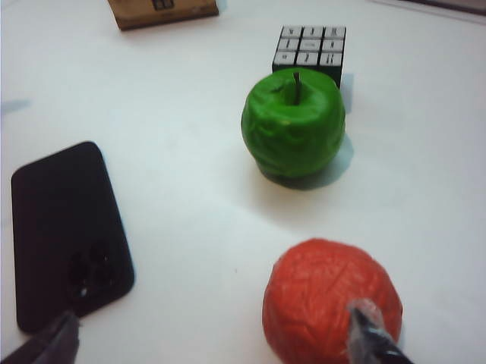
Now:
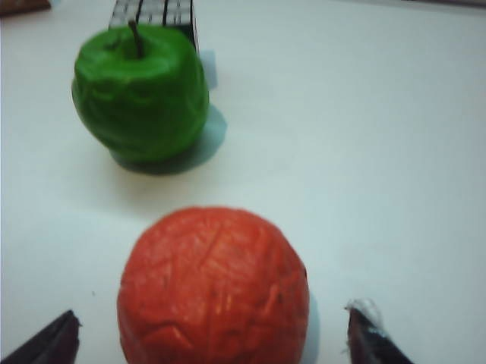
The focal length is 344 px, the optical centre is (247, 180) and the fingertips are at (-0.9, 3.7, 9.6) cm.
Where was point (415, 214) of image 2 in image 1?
out of view
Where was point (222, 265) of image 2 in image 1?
[343, 294]
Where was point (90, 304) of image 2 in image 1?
[233, 277]
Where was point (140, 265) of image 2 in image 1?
[286, 277]
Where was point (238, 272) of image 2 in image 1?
[353, 303]
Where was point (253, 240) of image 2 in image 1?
[367, 282]
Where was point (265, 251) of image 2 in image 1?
[375, 292]
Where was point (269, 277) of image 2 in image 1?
[374, 311]
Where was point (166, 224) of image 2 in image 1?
[305, 251]
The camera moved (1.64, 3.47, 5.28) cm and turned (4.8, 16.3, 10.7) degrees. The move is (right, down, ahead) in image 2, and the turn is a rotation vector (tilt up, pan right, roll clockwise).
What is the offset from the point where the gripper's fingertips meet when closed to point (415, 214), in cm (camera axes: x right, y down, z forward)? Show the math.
In image 1: out of view, so can't triangulate
Estimated depth ≈ 20.3 cm
Right of the camera = (x - centre x) · depth / focal length = (415 - 247) · 20.3 / 344 = 9.9 cm
Down from the camera = (y - centre y) · depth / focal length = (214 - 180) · 20.3 / 344 = 2.0 cm
From the fingertips = (right, down, depth) - fingertips = (9.9, 2.0, 20.3) - (-0.9, 3.7, 9.6) = (10.8, -1.7, 10.7) cm
Is that point where the fingertips would close? no
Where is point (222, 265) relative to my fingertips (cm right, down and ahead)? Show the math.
In image 1: (343, 294)
Lens distortion: small
With the camera's turn undone = (343, 294) rotated by (-4.8, -16.3, -10.7) degrees = (266, 310)
Parallax in y = 310 - 265 = 45 px
Pixels from centre = 310 - 180 = 130 px
Depth = (focal length · move down - pixels from centre · move ahead) / parallax = (344 · 3.47 - 130 · 5.28) / 45 = (1193.68 - 686.4) / 45 = 507.28 / 45 = 11.3 cm
Right of the camera = (x - centre x) · depth / focal length = (222 - 247) · 11.3 / 344 = -0.8 cm
Down from the camera = (y - centre y) · depth / focal length = (265 - 180) · 11.3 / 344 = 2.8 cm
From the fingertips = (right, down, depth) - fingertips = (-0.8, 2.8, 11.3) - (-0.9, 3.7, 9.6) = (0.1, -0.9, 1.7) cm
Is that point where the fingertips would close? no
